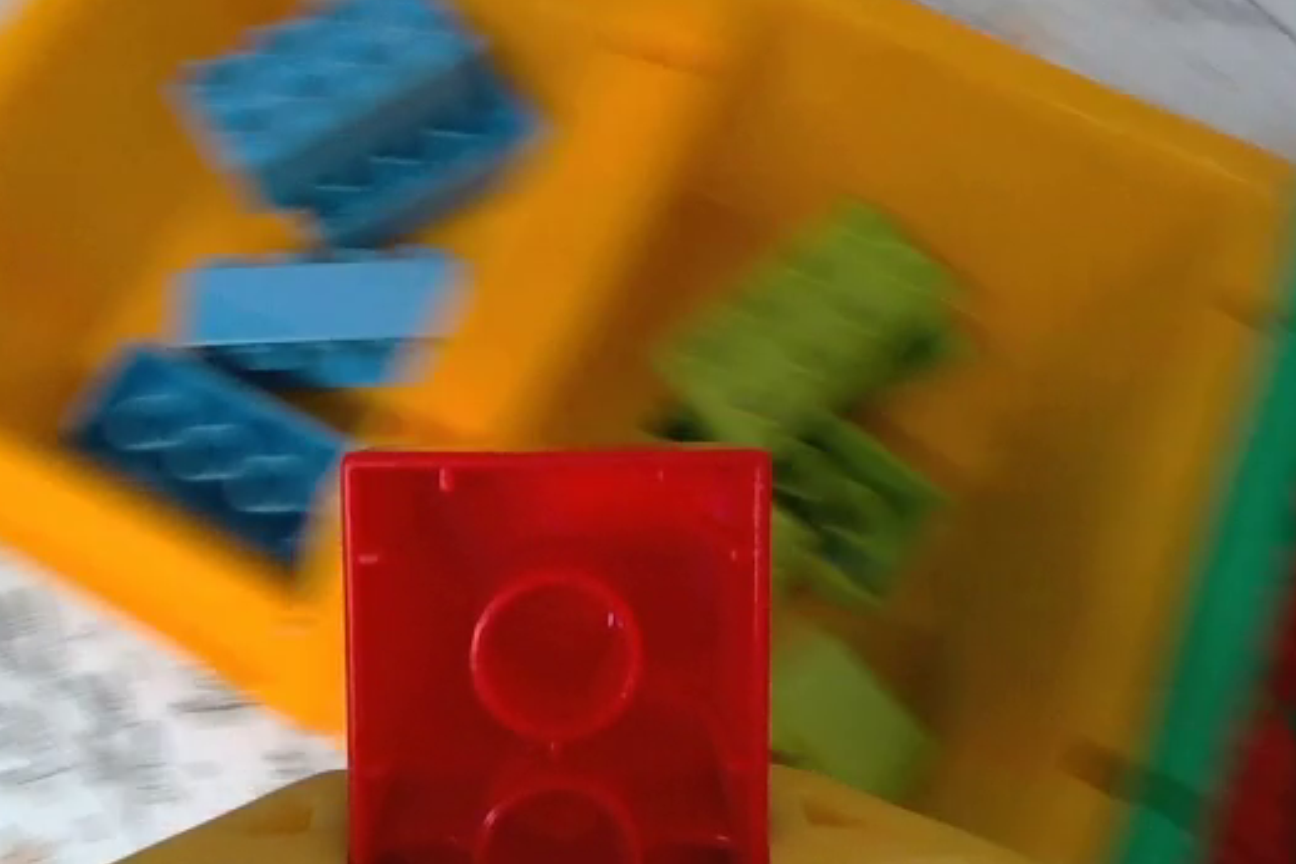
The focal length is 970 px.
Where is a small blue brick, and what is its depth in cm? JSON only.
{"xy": [189, 433], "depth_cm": 22.0}
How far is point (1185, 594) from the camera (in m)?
0.156
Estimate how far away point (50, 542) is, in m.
0.201
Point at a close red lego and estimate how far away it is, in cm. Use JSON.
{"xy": [559, 612], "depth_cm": 6.5}
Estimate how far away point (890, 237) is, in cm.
22.3
